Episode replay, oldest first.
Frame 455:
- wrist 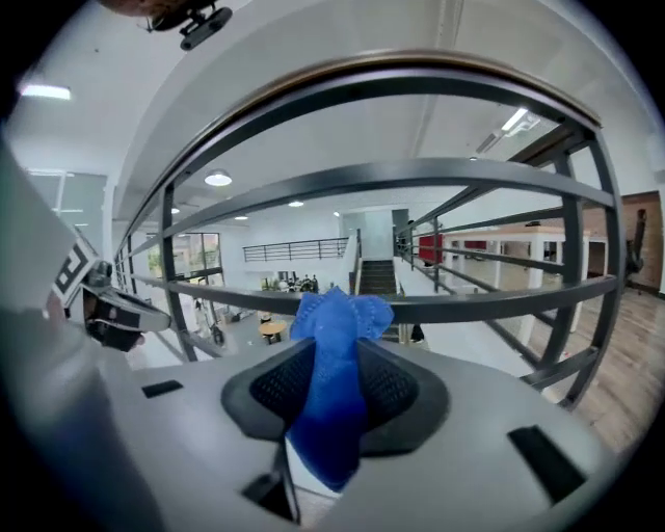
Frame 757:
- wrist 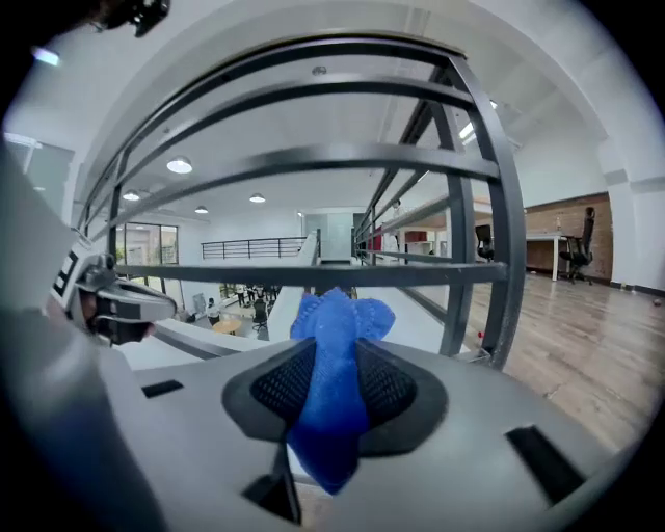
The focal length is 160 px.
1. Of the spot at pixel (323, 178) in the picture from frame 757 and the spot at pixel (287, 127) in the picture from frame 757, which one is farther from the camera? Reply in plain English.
The spot at pixel (323, 178) in the picture from frame 757, by depth.
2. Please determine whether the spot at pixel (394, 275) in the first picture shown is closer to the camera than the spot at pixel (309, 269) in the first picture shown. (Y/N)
Y
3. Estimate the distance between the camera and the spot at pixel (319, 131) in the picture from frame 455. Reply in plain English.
The depth is 3.15 metres.
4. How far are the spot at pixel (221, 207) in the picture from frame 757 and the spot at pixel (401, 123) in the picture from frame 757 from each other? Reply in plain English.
Approximately 7.70 metres.
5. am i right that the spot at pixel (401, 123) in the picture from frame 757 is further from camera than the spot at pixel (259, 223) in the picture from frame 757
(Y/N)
N
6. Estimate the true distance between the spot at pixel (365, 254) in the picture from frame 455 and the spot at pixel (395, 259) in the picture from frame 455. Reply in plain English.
It comes to 2.35 metres.
